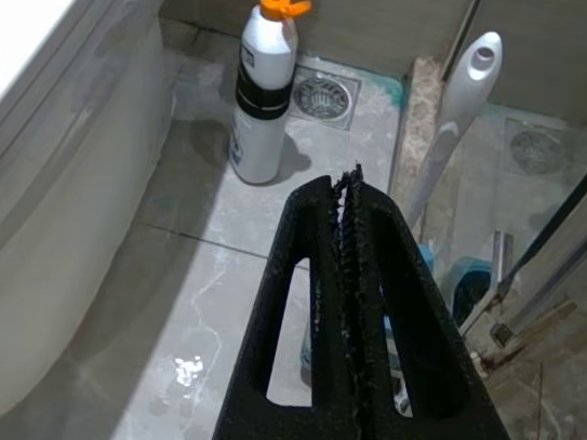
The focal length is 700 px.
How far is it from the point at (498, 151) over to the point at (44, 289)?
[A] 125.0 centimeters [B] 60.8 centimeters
[B]
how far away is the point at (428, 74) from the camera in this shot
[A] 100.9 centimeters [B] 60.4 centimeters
[A]
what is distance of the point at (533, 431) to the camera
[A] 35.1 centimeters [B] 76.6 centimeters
[B]
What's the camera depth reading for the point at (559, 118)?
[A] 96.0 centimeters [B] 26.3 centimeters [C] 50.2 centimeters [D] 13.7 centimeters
[A]
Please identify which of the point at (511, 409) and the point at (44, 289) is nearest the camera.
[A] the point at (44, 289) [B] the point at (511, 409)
[A]
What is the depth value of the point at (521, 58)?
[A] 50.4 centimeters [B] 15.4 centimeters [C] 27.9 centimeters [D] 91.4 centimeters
[D]
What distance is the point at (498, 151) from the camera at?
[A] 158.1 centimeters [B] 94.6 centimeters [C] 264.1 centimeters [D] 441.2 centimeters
[B]
